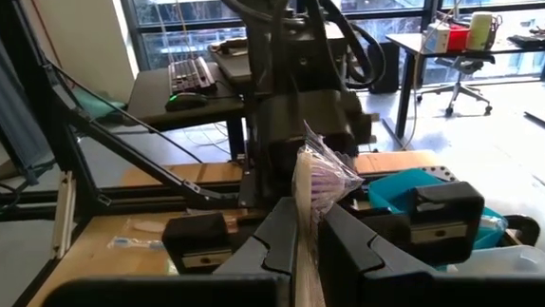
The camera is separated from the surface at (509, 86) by 333.6 cm.
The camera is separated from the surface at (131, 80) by 342.5 cm.
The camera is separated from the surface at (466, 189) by 16.6 cm.
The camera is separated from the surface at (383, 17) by 323.5 cm.
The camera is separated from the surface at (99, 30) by 317.7 cm.
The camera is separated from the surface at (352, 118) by 16.4 cm.
